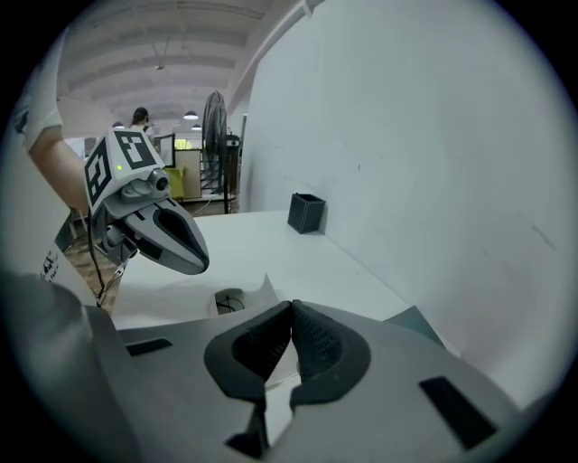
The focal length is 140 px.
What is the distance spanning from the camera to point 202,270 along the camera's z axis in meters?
0.149

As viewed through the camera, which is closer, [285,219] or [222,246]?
[222,246]

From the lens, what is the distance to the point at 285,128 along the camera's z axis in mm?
684

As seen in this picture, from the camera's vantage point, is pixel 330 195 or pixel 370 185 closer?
pixel 370 185

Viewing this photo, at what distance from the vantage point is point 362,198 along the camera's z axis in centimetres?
38.2

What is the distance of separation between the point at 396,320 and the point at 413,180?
1.105ft

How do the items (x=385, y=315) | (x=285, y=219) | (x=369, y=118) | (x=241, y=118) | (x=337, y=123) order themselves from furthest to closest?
(x=241, y=118), (x=285, y=219), (x=337, y=123), (x=369, y=118), (x=385, y=315)

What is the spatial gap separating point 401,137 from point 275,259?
0.471m

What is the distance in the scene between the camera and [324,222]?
1.731 ft

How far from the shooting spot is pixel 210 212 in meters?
2.181

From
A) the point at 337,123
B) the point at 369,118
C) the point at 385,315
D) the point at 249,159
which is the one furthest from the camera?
the point at 249,159

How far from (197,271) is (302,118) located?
75.1 cm

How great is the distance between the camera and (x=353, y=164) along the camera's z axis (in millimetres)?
388

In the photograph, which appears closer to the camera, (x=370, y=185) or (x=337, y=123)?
(x=370, y=185)

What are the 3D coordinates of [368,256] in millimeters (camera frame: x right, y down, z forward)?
(240, 75, 385)

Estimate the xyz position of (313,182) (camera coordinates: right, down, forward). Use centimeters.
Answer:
(10.0, -21.0, 55.2)

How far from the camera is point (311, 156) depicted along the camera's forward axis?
1.789 feet

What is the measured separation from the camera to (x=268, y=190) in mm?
948

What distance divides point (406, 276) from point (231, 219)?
0.608 m

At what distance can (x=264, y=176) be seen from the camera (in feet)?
3.289

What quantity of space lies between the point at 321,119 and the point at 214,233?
600 mm

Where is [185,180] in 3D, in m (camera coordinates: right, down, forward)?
(-2.000, -0.990, 2.158)

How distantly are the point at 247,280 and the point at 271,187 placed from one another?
745 mm
